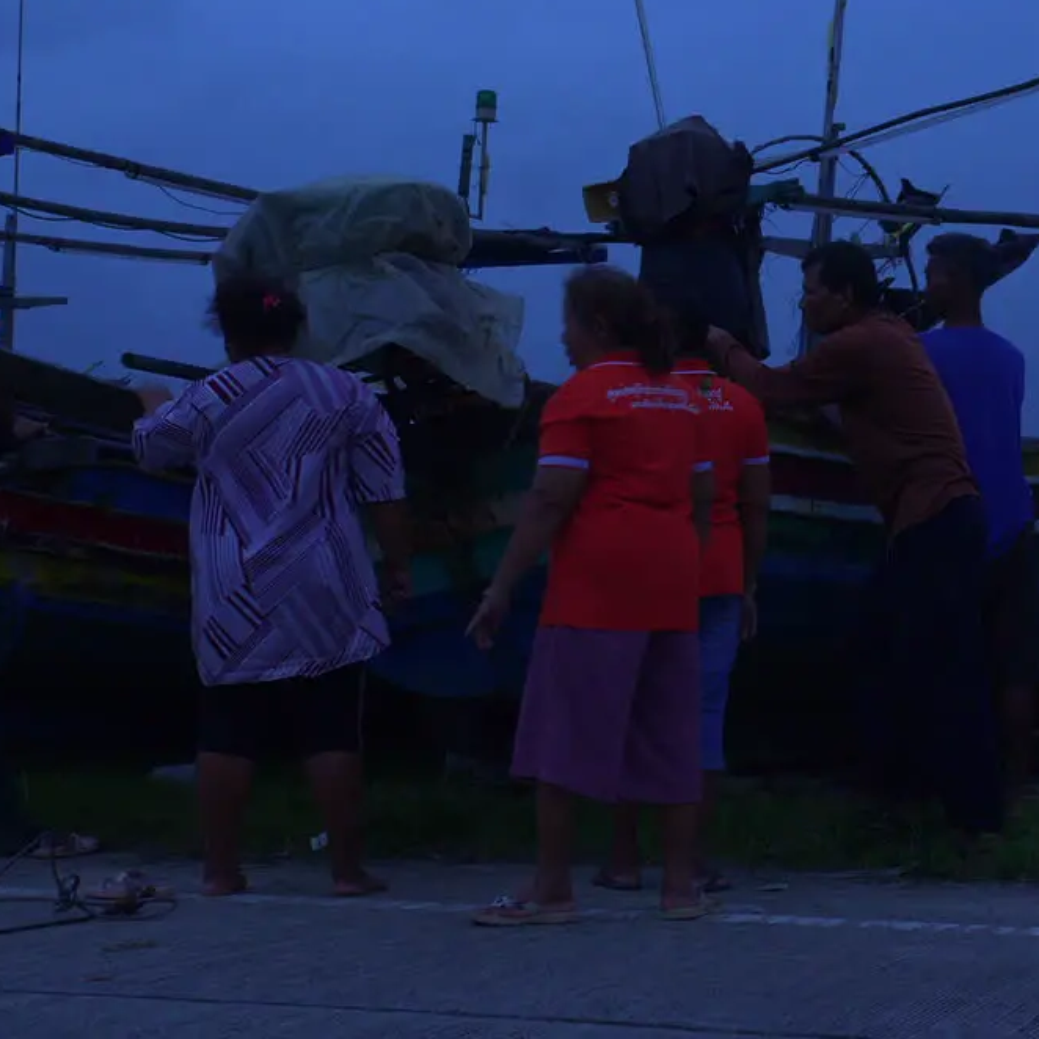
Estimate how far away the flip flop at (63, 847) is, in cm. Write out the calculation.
Edge pixels: (28, 849), (99, 849)
Actual size: about 23.0 cm
Size in the image = 99 - 28 = 71 px
Focal length: about 2210 px
Distance from the camera = focal length * actual size / size in the image = 2210 * 23.0 / 71 = 715.9 cm
